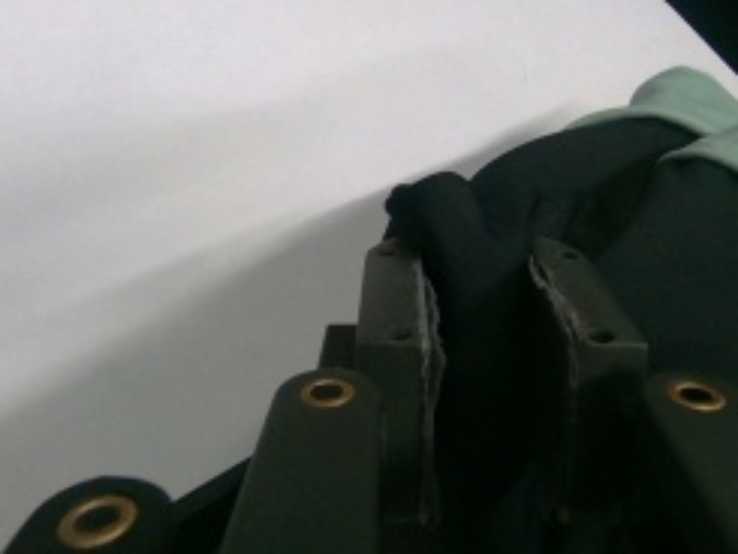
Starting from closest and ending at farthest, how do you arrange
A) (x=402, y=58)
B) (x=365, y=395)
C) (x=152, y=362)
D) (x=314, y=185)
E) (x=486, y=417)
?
1. (x=365, y=395)
2. (x=486, y=417)
3. (x=152, y=362)
4. (x=314, y=185)
5. (x=402, y=58)

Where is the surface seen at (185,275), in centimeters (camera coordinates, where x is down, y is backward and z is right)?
(0.0, -13.7, -3.7)

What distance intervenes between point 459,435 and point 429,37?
0.172 m

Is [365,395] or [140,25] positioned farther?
[140,25]

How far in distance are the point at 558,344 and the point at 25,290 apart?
0.094 meters

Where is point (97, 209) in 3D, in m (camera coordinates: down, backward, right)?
(-0.014, -0.135, -0.055)

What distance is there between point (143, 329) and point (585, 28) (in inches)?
10.00

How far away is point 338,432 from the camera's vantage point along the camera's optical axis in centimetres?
6.6

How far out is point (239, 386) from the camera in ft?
0.425

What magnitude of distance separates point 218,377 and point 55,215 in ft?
0.148

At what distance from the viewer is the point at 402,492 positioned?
8.1 cm

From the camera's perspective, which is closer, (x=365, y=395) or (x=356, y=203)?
(x=365, y=395)

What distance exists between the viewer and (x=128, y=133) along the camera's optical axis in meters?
0.149

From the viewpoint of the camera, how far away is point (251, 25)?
187 mm

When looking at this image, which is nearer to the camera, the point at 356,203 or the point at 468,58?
the point at 356,203

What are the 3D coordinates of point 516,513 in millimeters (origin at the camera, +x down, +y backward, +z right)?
(33, -91, 21)

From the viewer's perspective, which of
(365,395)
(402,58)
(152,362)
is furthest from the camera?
(402,58)

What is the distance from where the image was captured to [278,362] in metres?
0.136

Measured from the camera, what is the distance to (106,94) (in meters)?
0.151

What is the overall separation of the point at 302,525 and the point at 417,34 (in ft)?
0.659

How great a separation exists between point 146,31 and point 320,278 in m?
0.079

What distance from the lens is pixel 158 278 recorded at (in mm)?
133

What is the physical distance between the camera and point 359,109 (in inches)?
7.44
